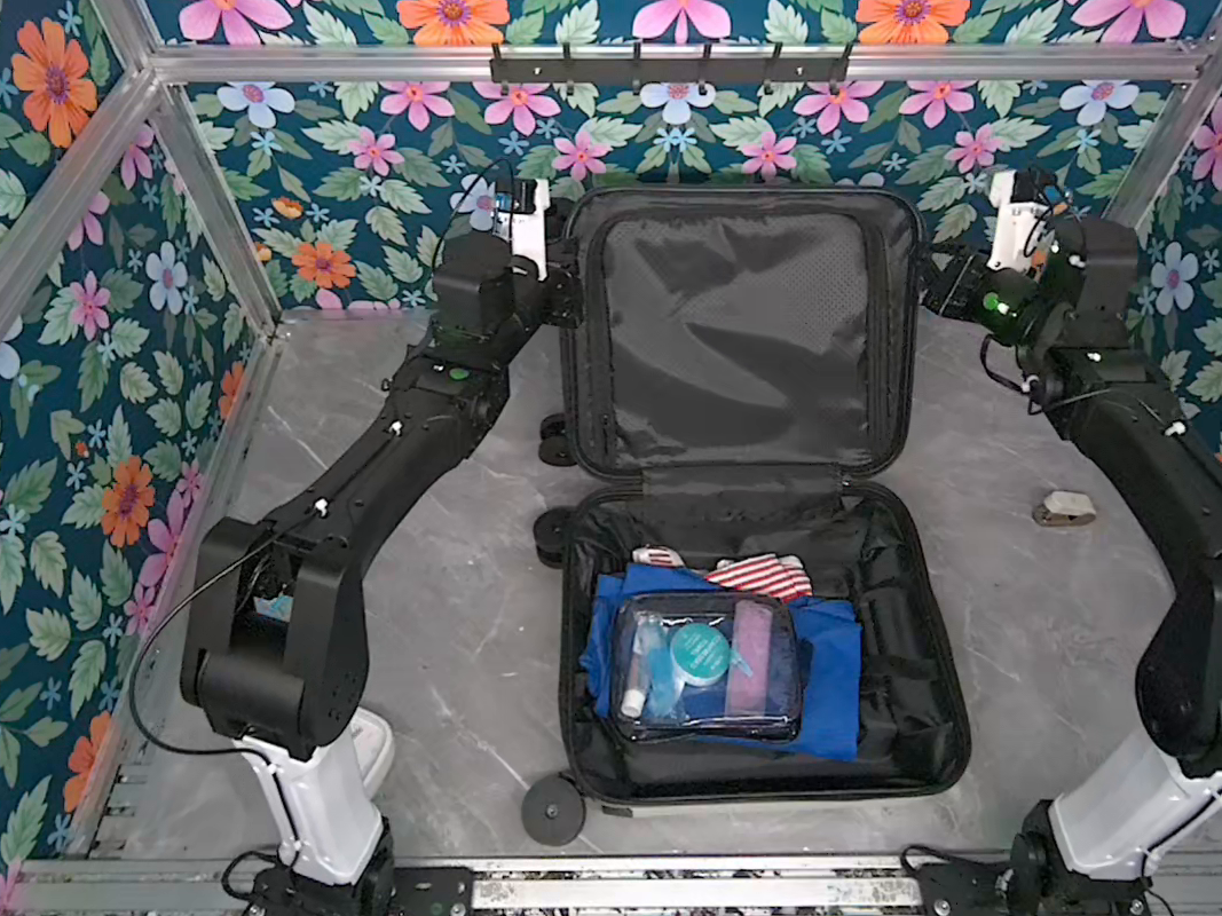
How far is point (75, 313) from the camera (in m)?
0.861
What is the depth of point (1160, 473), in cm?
55.1
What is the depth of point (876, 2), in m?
0.911
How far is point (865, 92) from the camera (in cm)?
99.5
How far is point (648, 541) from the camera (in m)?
0.961
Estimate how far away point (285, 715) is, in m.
0.487
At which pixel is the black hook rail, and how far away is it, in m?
(565, 68), 0.931 m
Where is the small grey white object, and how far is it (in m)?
(1051, 510), 0.990 m
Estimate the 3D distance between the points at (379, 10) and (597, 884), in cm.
91.7
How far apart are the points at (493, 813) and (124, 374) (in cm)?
62.1
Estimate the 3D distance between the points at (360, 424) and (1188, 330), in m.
1.039
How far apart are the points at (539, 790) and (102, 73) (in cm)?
86.4
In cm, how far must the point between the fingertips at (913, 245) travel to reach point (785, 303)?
14.1
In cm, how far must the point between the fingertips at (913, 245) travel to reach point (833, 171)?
27.3
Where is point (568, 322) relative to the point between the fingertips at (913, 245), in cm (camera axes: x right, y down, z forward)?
-34.6, 8.2, -5.5
